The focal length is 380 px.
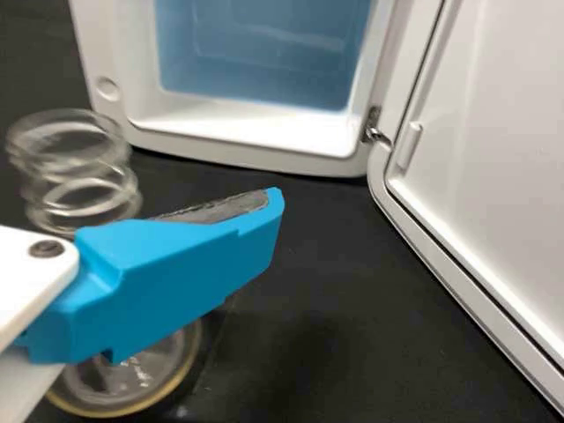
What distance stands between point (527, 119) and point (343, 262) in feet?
0.468

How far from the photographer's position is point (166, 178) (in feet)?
1.121

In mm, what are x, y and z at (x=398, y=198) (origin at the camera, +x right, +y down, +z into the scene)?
(94, -11, 300)

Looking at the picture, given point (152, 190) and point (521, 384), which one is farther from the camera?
point (152, 190)

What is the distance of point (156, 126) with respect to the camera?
35.6 cm

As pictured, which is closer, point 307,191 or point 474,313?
point 474,313

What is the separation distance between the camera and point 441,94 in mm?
256

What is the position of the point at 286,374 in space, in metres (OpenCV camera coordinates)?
(0.005, 0.090, 0.214)

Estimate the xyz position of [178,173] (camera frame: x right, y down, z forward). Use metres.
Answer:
(-0.091, -0.036, 0.349)

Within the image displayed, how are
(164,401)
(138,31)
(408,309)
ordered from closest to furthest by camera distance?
(164,401)
(408,309)
(138,31)

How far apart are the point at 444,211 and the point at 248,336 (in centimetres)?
15.6

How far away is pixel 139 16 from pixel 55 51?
25.5 centimetres

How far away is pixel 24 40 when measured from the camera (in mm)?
541

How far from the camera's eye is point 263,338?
0.228m

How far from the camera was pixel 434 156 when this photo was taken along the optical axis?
26.8cm

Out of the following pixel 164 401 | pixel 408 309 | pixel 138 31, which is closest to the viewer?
pixel 164 401

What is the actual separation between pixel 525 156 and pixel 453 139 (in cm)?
5.1

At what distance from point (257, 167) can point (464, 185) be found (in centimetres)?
18.2

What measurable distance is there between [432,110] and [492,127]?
5.0 centimetres

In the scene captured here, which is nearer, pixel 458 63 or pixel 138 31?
pixel 458 63

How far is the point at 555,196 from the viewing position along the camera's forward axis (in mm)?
194

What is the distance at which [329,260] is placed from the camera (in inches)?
11.11

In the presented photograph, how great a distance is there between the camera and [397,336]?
0.784 feet
